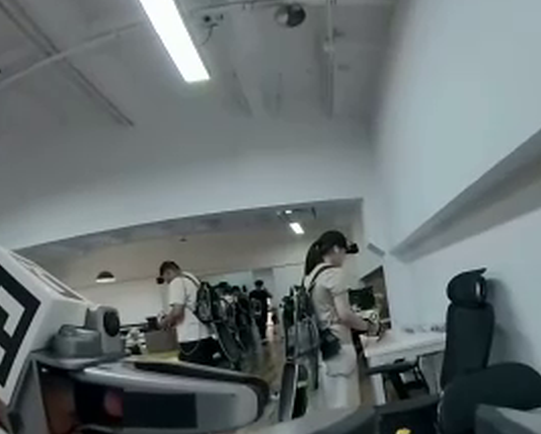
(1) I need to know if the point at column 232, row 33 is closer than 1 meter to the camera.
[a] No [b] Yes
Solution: [a]
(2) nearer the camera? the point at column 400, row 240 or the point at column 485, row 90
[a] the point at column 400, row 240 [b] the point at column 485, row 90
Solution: [b]
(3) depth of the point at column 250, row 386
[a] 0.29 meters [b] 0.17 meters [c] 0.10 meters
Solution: [b]
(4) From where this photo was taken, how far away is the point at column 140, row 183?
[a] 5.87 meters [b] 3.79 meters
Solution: [b]
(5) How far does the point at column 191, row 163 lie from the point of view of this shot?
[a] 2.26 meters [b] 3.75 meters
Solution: [b]
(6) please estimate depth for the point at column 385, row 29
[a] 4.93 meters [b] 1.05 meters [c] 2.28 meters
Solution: [c]
